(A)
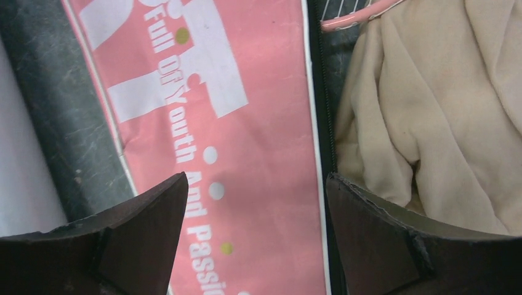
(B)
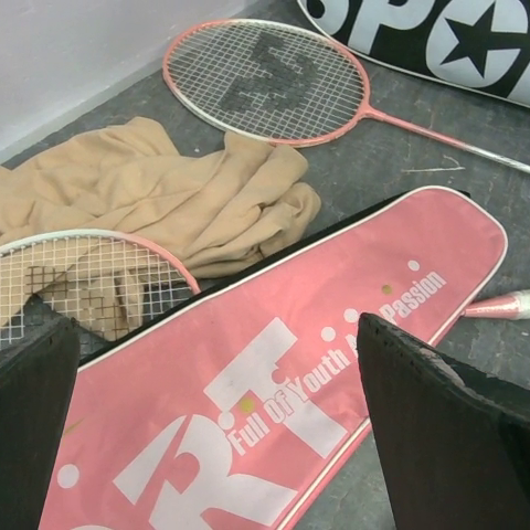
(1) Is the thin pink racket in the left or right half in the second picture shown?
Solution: left
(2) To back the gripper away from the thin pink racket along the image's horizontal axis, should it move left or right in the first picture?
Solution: left
